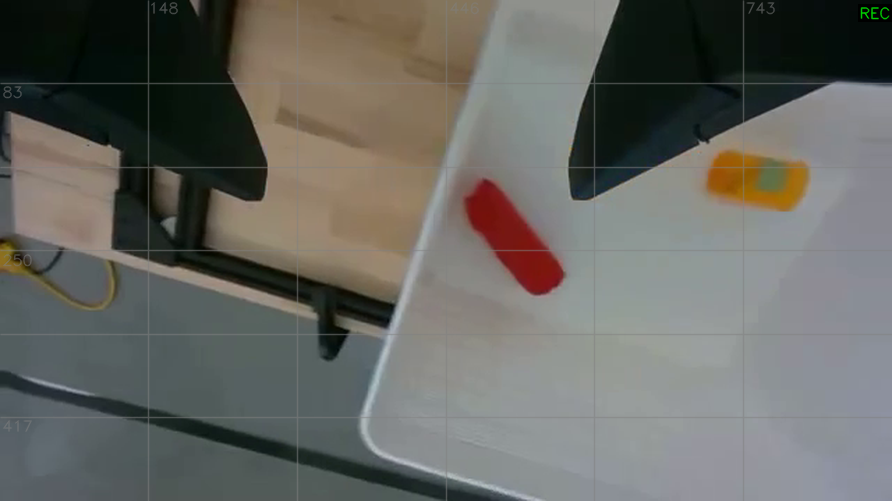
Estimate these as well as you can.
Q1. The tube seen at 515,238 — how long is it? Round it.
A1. around 12 centimetres

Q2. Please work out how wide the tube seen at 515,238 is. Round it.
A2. around 4 centimetres

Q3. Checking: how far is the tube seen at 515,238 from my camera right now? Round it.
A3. around 40 centimetres

